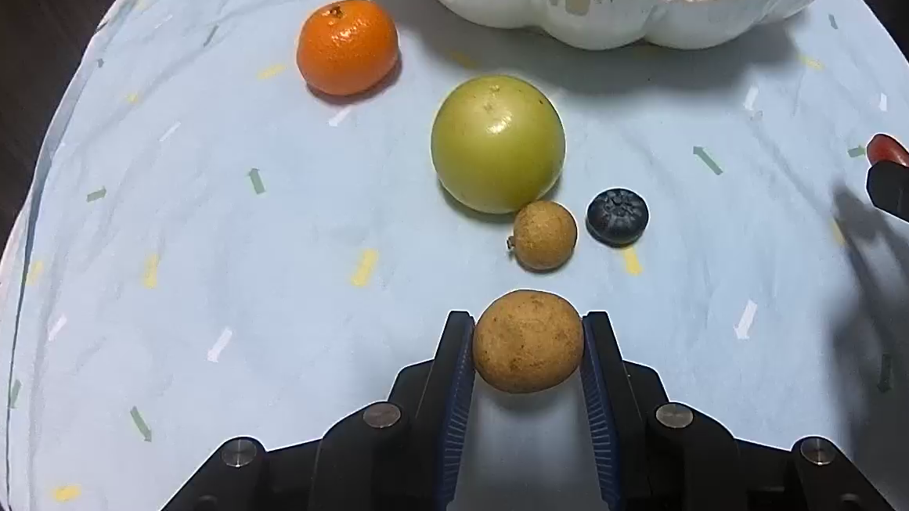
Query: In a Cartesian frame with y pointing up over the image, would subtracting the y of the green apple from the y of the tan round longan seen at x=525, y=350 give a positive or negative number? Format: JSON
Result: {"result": "negative"}
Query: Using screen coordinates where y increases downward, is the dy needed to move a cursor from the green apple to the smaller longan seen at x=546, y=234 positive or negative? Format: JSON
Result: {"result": "positive"}
